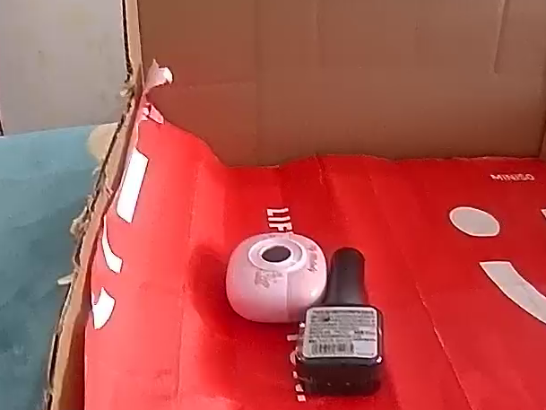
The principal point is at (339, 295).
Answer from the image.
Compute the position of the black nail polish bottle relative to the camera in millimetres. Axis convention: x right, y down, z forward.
1, 24, 222
